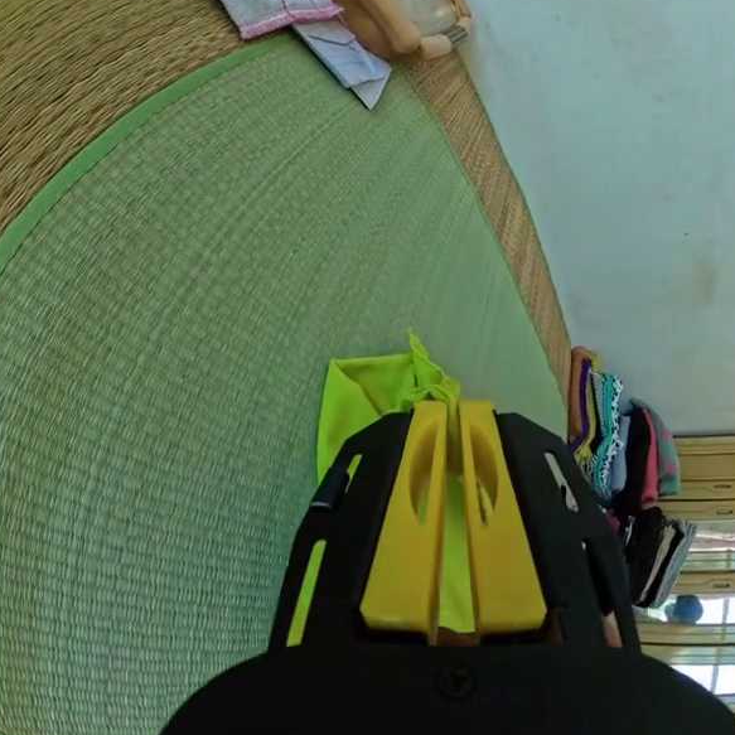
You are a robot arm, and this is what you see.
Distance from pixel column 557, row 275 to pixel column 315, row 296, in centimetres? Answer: approx 100.2 cm
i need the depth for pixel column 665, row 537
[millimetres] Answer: Close to 1031 mm.
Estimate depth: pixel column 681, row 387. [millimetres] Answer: I'd say 1184 mm.
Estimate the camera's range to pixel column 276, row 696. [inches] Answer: It's about 1.6 in away.
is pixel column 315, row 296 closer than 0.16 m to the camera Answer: no
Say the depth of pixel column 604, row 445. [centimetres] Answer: I'd estimate 102.4 cm.
